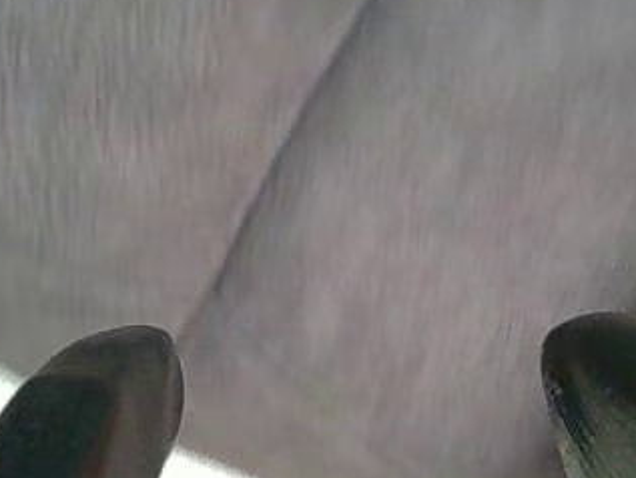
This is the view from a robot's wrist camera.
Judging from the image, how far is the spot at pixel x=546, y=45 from the spot at pixel x=528, y=81 (centimetres)? Answer: 1.3 centimetres
Depth estimate for the spot at pixel x=508, y=298, please. Report lengths in centimetres. Answer: 27.0 centimetres
Give the depth of the spot at pixel x=390, y=185 relative to the camera. Report lengths in centimetres. Answer: 25.8 centimetres
